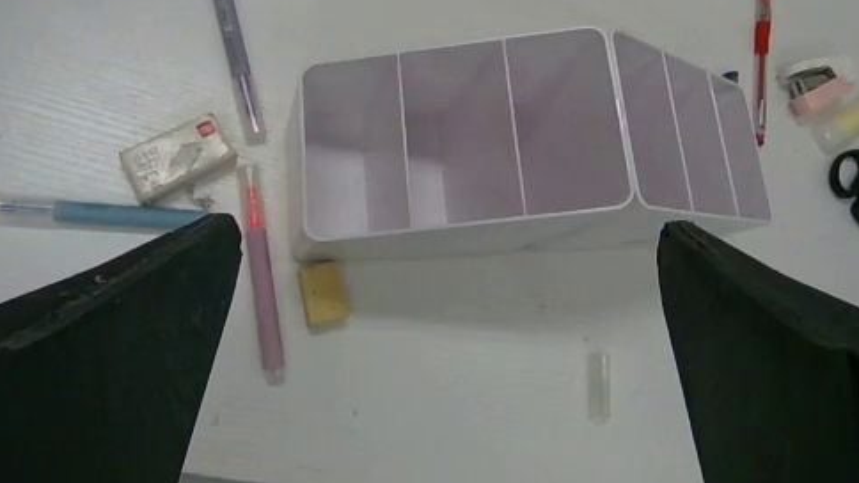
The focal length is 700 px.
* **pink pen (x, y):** (260, 267)
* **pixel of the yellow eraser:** (323, 293)
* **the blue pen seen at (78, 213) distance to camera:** 14 in
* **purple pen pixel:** (233, 45)
